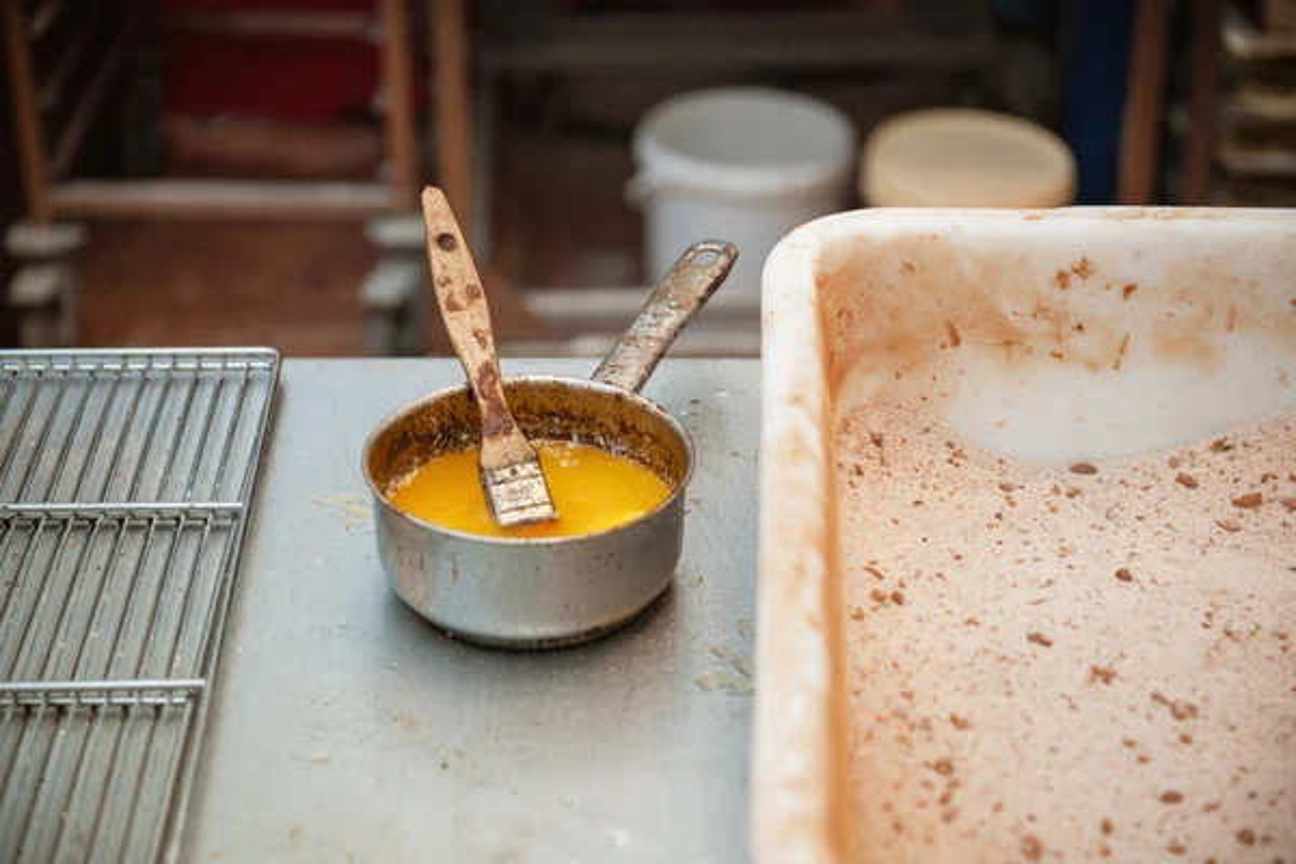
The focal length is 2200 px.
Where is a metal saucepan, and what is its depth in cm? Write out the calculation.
Position in the image: (549, 567)
Edge pixels: (433, 623), (735, 251)
Apparent size = √((735 - 433)² + (623 - 251)²) = 479 px
Physical size ≈ 22.8 cm
Distance = focal length × physical size / apparent size = 2200 × 22.8 / 479 = 104.7 cm
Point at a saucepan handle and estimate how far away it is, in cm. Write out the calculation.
Position in the image: (666, 314)
Edge pixels: (612, 385), (724, 243)
Apparent size = √((724 - 612)² + (385 - 243)²) = 181 px
Physical size ≈ 9.5 cm
Distance = focal length × physical size / apparent size = 2200 × 9.5 / 181 = 115.5 cm
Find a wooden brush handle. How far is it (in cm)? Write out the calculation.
Position in the image: (467, 318)
Edge pixels: (428, 186), (502, 456)
Apparent size = √((502 - 428)² + (456 - 186)²) = 280 px
Physical size ≈ 14.1 cm
Distance = focal length × physical size / apparent size = 2200 × 14.1 / 280 = 110.8 cm
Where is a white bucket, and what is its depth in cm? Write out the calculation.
Position in the image: (737, 176)
Edge pixels: (644, 214), (852, 128)
Apparent size = √((852 - 644)² + (214 - 128)²) = 225 px
Physical size ≈ 24.1 cm
Distance = focal length × physical size / apparent size = 2200 × 24.1 / 225 = 235.6 cm
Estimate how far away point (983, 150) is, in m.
2.27
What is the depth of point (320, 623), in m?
1.10
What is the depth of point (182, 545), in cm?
114.3
